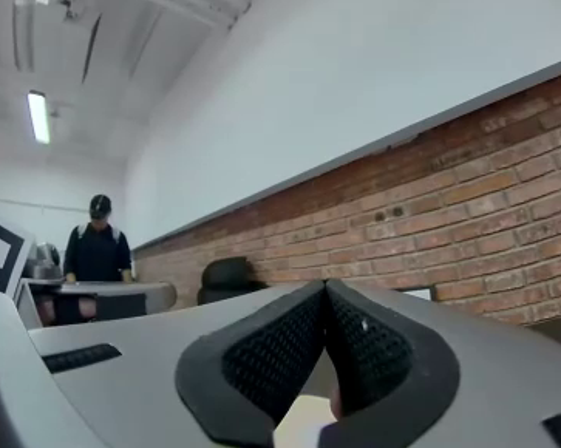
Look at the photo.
How far does the camera sit from the surface at x=470, y=201? Answer: Around 564 mm.
what is the distance from camera to the surface at x=150, y=150 minus the distance to the surface at x=402, y=10 Answer: Around 2258 mm.
camera distance: the surface at x=455, y=51 less than the surface at x=129, y=98? True or false? Answer: True.
Please verify whether the lens is less than 1600 mm from the surface at x=266, y=173. True or false? Answer: True.
Taking depth into account, what's the distance between the surface at x=201, y=71 and the surface at x=455, y=51? Answer: Around 1944 mm.
